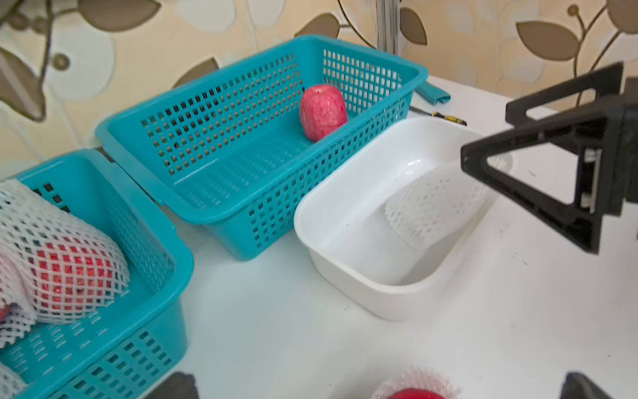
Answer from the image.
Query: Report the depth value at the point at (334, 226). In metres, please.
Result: 0.42
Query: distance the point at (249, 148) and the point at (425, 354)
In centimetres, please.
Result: 39
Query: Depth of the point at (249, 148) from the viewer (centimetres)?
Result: 59
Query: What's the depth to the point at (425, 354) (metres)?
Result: 0.31
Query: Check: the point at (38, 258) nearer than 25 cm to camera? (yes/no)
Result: No.
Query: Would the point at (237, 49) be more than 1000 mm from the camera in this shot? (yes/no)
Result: No.
